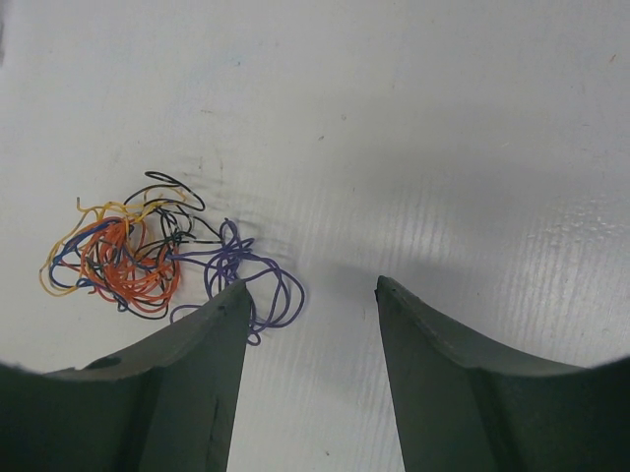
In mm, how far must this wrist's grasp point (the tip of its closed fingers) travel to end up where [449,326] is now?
66

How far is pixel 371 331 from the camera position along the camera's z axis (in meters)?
0.219

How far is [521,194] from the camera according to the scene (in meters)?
0.195

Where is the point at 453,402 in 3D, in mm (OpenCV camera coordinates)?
(25, 30, 69)

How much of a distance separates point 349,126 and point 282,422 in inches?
7.34

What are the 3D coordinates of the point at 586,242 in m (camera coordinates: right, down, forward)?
(0.134, 0.002, 0.185)

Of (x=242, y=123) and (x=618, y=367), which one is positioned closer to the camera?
(x=618, y=367)

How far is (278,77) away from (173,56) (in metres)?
0.088

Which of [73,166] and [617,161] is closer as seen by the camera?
[617,161]

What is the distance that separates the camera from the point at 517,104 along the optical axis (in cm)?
19.6

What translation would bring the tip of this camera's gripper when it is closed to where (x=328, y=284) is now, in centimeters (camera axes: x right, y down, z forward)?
(1.0, 1.0, 8.0)

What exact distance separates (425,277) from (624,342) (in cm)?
9.6

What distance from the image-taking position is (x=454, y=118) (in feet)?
0.676

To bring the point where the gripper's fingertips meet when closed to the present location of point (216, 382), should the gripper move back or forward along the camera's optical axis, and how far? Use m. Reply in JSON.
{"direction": "back", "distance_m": 0.050}

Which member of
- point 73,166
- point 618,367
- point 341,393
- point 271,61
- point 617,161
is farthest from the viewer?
point 73,166

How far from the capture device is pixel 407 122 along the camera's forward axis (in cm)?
21.5

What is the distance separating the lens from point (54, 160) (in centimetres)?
31.5

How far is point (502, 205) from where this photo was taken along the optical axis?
0.197 m

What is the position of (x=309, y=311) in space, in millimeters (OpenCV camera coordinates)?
(-3, 44, 233)

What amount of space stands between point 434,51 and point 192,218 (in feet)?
0.602

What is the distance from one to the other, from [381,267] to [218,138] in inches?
5.49

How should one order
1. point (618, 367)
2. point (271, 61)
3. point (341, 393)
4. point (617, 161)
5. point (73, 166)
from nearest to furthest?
point (618, 367) < point (617, 161) < point (341, 393) < point (271, 61) < point (73, 166)

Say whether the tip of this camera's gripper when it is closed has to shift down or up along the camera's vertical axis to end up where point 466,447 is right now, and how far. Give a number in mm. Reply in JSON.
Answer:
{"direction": "down", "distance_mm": 19}

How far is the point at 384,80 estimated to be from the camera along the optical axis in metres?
0.219

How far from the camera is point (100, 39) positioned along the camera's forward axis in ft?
0.984

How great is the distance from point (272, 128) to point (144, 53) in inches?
4.99

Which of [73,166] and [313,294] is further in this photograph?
[73,166]
